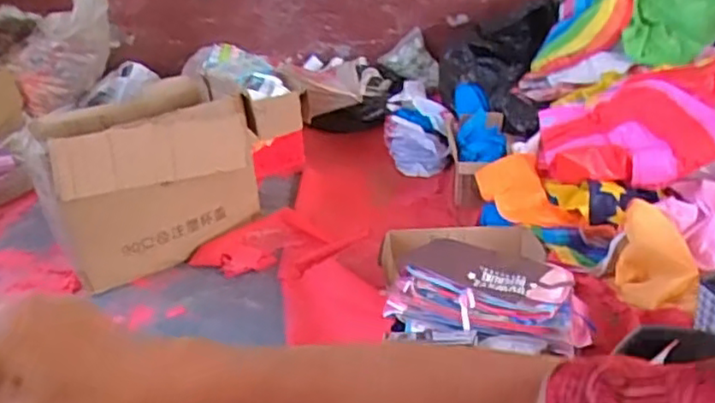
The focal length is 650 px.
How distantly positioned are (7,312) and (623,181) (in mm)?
1554

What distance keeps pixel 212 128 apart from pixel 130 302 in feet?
1.490

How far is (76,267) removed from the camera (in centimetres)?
154.7

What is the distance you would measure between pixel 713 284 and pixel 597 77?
94.4cm

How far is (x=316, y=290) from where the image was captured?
138.0 centimetres

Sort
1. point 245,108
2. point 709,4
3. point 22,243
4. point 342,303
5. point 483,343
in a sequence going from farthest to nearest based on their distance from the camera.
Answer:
point 709,4
point 22,243
point 245,108
point 342,303
point 483,343

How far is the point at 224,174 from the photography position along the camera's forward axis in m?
1.602

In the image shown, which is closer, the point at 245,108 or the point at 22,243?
the point at 245,108

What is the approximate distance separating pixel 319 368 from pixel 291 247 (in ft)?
4.339

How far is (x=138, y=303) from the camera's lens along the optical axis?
146.5 cm

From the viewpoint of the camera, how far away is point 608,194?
159.2cm

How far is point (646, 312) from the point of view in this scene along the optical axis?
1.357m

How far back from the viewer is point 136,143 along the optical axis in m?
1.468

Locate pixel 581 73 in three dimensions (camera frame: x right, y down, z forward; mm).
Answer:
(692, -397, 2028)

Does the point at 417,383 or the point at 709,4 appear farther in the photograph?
the point at 709,4

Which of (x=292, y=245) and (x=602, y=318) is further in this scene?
(x=292, y=245)

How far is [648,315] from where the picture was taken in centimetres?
135.1

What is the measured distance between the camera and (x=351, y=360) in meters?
0.333

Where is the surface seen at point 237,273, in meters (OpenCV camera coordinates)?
(-0.298, 0.178, 1.594)

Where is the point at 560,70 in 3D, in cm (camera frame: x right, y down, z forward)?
(64.1, -41.3, 206.6)

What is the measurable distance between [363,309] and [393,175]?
73.7 centimetres

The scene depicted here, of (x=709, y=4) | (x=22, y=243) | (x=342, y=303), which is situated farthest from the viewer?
(x=709, y=4)

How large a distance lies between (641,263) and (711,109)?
485mm
